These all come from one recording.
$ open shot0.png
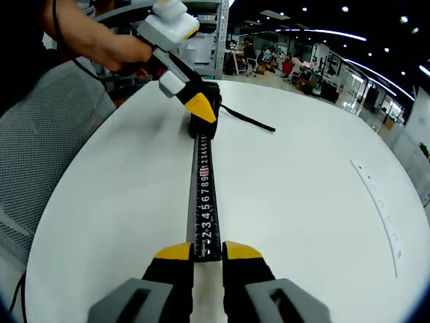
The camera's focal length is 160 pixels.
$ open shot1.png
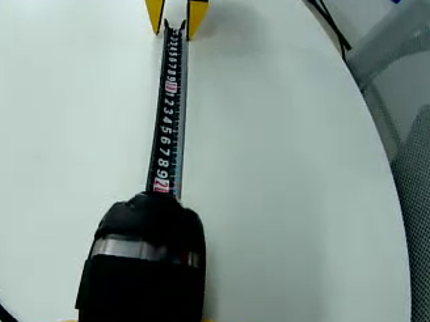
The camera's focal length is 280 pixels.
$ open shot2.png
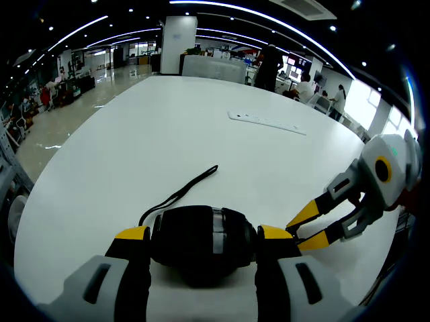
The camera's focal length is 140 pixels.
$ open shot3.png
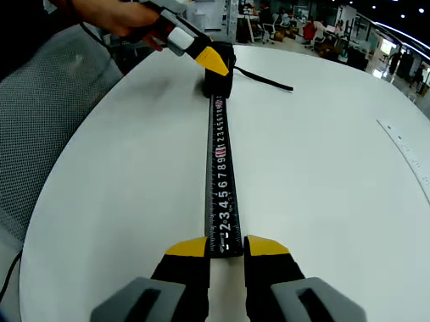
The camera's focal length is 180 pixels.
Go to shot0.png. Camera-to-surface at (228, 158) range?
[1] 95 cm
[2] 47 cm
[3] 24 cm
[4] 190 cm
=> 3
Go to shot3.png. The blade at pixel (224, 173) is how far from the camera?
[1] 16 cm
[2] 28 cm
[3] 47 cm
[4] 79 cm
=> 1
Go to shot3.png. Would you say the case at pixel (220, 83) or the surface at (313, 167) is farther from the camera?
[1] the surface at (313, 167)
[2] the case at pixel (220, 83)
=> 2
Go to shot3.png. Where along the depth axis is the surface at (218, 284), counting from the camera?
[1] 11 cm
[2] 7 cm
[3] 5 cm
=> 1
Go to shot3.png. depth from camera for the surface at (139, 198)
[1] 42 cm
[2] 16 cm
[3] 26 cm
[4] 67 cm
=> 2
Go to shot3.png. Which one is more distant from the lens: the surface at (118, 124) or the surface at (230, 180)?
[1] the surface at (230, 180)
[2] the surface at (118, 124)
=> 2
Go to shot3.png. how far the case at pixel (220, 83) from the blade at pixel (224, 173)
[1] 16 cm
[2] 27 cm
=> 1
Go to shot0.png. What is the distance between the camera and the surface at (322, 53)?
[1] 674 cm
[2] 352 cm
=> 2
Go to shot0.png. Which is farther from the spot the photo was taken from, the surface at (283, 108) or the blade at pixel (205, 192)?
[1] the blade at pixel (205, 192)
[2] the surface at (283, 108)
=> 2
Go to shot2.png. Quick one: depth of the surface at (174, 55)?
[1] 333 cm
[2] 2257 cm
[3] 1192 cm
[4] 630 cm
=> 1
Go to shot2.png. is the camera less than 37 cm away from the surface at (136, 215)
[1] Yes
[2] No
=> 1
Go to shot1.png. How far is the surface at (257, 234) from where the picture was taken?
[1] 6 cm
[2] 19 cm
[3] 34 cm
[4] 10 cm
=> 2
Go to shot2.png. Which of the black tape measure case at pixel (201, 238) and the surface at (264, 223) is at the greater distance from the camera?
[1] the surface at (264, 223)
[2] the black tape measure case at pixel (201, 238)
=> 1
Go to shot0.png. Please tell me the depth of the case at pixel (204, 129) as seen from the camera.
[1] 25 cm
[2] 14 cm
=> 1
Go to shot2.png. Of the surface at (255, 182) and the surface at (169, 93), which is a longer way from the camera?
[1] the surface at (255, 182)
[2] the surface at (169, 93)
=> 2
